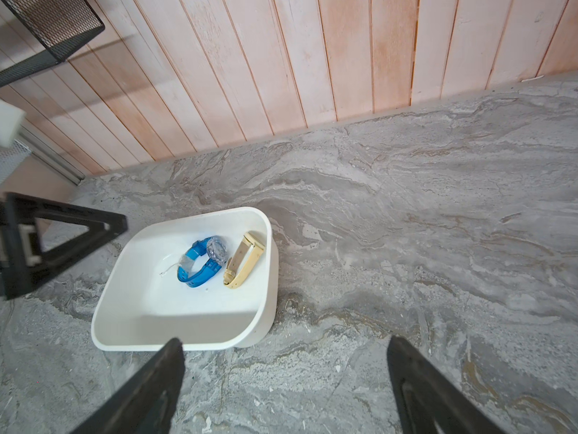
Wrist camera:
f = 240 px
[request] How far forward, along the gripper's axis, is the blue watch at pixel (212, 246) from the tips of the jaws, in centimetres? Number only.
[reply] 23.4
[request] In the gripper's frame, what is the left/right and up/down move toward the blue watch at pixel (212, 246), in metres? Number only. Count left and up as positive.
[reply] (+0.113, -0.109)
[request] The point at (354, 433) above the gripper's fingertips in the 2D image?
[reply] no
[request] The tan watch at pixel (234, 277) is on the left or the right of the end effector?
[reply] left
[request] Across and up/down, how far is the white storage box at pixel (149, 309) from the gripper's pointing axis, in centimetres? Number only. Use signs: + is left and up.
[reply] (+21.4, -20.0)
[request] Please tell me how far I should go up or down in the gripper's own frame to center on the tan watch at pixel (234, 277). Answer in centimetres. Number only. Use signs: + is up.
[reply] -13.8
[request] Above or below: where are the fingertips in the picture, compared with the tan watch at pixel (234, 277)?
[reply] below
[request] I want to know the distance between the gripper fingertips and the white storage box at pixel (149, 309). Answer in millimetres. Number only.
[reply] 359
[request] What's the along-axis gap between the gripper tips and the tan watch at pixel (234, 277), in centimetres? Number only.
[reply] 20.4
